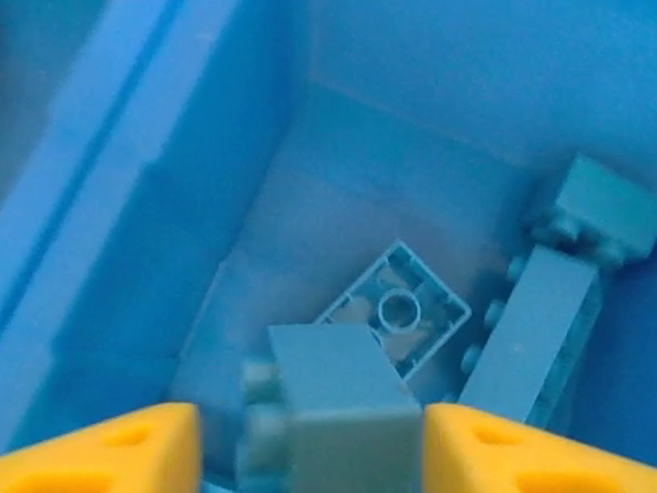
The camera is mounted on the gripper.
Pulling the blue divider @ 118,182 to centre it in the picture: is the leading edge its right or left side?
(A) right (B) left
A
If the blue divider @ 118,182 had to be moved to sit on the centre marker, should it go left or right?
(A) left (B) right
B
